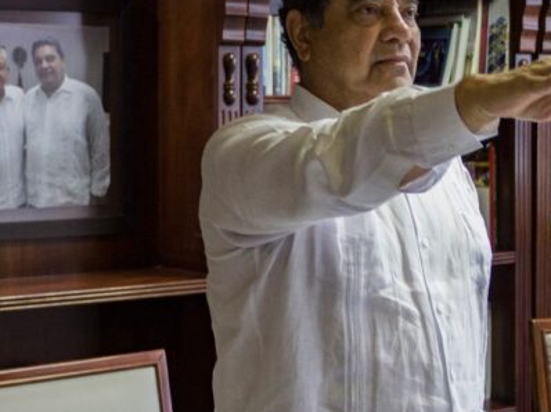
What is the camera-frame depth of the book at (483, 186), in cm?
316.8
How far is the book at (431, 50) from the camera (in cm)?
317.0
